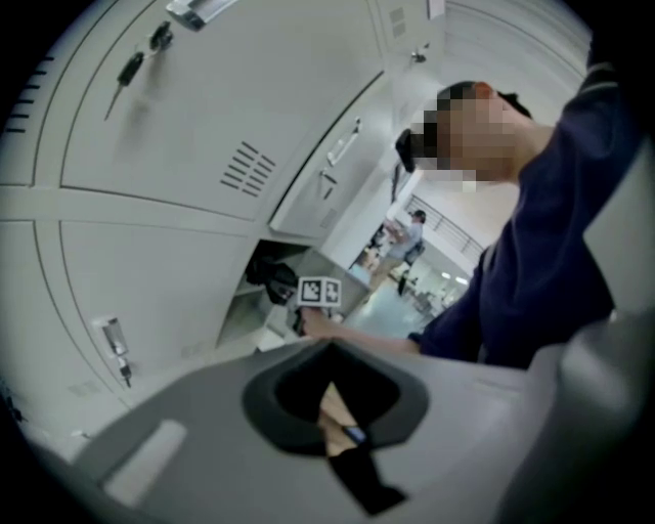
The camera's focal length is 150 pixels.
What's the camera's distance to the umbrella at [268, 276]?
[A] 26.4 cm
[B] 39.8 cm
B
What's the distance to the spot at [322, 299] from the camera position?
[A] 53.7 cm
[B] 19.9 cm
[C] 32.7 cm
C
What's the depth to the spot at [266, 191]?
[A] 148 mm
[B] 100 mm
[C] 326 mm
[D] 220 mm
D
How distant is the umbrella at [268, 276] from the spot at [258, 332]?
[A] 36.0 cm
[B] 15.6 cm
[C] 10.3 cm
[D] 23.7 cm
A
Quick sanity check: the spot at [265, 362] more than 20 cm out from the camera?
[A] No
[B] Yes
A
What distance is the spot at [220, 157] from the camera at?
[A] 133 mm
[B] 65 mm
A
